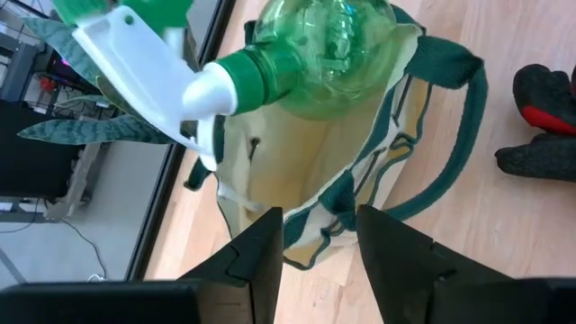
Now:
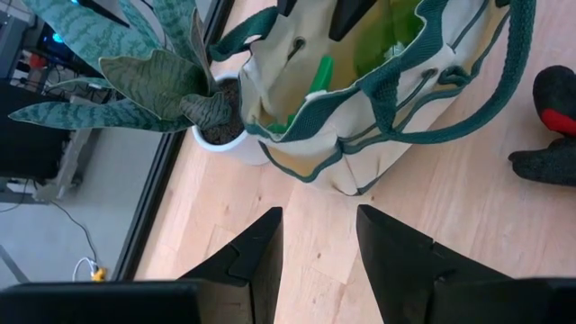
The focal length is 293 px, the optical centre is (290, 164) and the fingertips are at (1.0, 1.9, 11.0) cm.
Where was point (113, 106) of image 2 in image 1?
[115, 121]
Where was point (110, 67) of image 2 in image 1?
[106, 85]
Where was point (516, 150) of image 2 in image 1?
[501, 147]
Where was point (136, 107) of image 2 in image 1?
[136, 122]
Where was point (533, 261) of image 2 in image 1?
[524, 255]
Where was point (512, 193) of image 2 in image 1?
[502, 188]
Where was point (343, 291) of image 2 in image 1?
[342, 292]
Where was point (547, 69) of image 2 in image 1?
[524, 68]
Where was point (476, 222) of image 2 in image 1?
[468, 219]
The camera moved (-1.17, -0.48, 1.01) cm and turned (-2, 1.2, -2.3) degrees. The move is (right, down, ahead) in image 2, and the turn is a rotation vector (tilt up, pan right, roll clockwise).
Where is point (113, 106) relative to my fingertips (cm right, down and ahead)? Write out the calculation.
In image 1: (115, 121)
Lens distortion: small
Without the rotation = (115, 121) rotated by (2, -1.2, 2.3) degrees = (108, 103)
Disparity in x = 108 - 113 = -5 px, too small to triangulate
Estimated depth ≈ 25.4 cm
Right of the camera ≈ -15.5 cm
Down from the camera ≈ -5.1 cm
Offset = (right, down, depth) - fingertips = (-15.5, -5.1, 25.4) - (1.0, 1.9, 11.0) = (-16.5, -7.0, 14.4) cm
If I closed now, would that point be between the fingertips? no
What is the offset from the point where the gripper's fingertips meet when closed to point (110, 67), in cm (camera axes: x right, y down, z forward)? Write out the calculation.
In image 1: (106, 85)
Lens distortion: small
Without the rotation = (106, 85) rotated by (2, -1.2, 2.3) degrees = (99, 65)
Disparity in x = 99 - 110 = -11 px
Pixels from centre = 99 - 290 = -191 px
Depth = (focal length · move right - pixels from centre · move ahead) / disparity = (293 · (-1.17) - (-191) · 1.01) / (-11) = (-342.81 - (-192.91)) / (-11) = -149.9 / (-11) = 13.6 cm
Right of the camera ≈ -8.5 cm
Down from the camera ≈ -4.6 cm
Offset = (right, down, depth) - fingertips = (-8.5, -4.6, 13.6) - (1.0, 1.9, 11.0) = (-9.5, -6.5, 2.6) cm
If I closed now, would that point be between the fingertips? no
